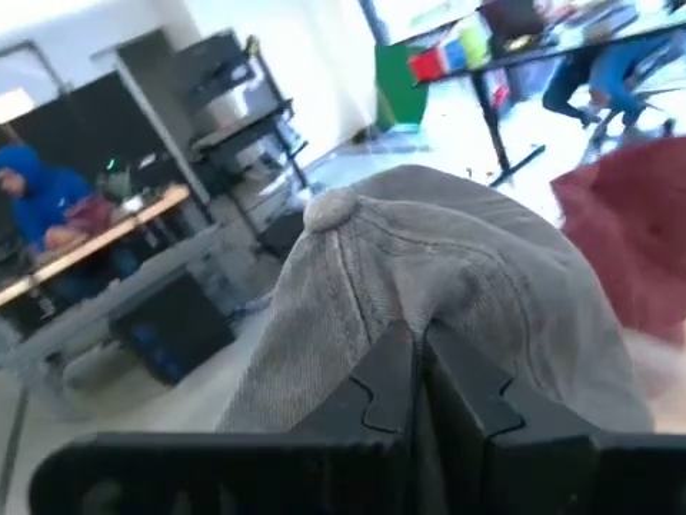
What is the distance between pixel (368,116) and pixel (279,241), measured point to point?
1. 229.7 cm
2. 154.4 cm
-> 1. 229.7 cm
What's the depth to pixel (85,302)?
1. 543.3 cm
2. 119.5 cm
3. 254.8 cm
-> 3. 254.8 cm
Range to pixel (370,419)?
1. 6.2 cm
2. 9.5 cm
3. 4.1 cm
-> 1. 6.2 cm
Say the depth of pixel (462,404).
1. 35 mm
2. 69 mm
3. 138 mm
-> 2. 69 mm
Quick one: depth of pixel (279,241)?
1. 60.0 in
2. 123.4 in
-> 2. 123.4 in
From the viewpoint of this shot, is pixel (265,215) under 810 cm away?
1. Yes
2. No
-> 1. Yes
